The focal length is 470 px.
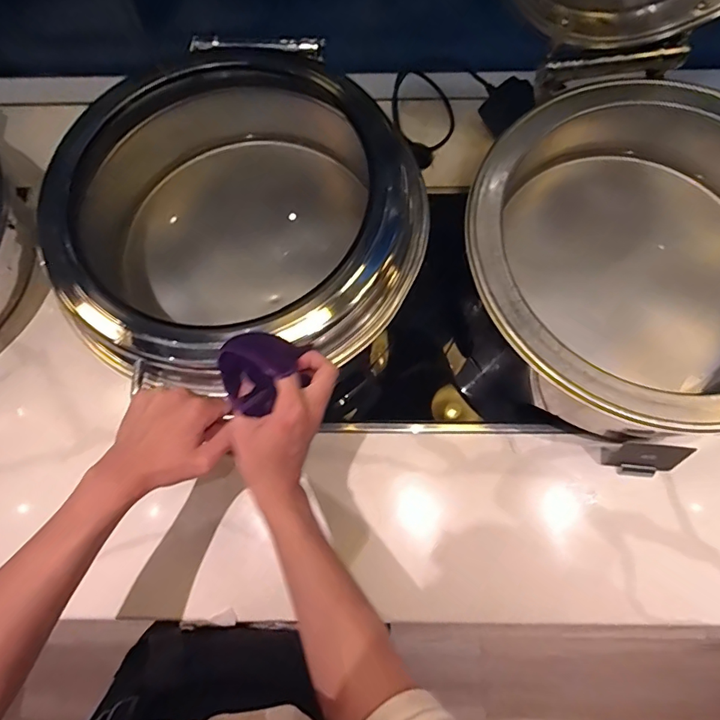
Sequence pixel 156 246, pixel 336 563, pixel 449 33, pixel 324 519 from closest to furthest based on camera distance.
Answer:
pixel 336 563, pixel 324 519, pixel 156 246, pixel 449 33

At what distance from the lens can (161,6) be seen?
0.822 meters

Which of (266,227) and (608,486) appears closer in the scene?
(608,486)

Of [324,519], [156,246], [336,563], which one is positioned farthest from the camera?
[156,246]

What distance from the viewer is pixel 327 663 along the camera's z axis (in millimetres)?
335

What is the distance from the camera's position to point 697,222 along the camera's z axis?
1.983ft

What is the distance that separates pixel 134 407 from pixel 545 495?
19.03 inches

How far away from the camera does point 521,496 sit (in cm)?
58.4

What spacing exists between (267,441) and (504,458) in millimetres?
335

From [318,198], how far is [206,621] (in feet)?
1.792

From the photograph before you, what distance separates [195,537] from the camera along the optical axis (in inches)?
22.42

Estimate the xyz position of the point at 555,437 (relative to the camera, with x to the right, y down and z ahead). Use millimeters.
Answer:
(253, 100, 602)

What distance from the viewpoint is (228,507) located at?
0.576m

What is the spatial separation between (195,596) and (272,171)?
0.553 m

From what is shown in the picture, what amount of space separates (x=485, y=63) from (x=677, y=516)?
72.2 centimetres

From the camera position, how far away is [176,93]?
57.5 cm

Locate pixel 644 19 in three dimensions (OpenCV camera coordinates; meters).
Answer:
(0.315, -0.377, 0.515)

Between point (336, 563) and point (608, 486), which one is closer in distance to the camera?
point (336, 563)

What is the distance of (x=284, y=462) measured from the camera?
15.39 inches

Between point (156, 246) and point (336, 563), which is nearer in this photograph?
point (336, 563)

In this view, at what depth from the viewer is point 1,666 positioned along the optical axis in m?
0.312

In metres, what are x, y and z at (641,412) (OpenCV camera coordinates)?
(0.278, 0.052, 0.461)

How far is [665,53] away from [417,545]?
66.7cm
